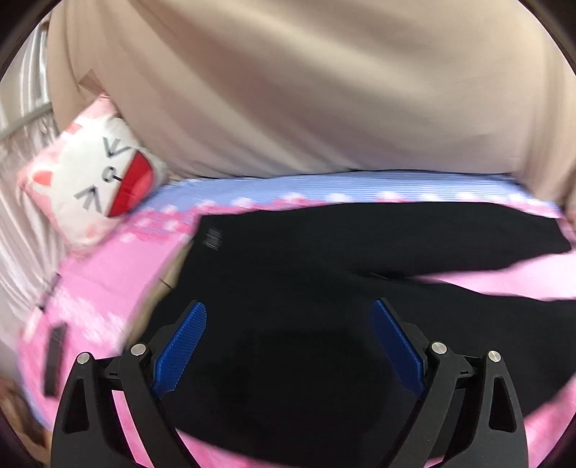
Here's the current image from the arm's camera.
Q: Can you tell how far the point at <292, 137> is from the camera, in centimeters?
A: 39.9cm from the camera.
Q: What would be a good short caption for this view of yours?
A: Robot gripper over a dark garment spread on a bed
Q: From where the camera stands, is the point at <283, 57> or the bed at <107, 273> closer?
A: The point at <283, 57> sits closer.
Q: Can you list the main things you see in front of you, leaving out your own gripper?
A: Dark garment, patterned cushion, bed with pink and blue cover, dark handheld object, pale curtain
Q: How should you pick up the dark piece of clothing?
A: Pinch a fold or edge of the fabric and lift slowly
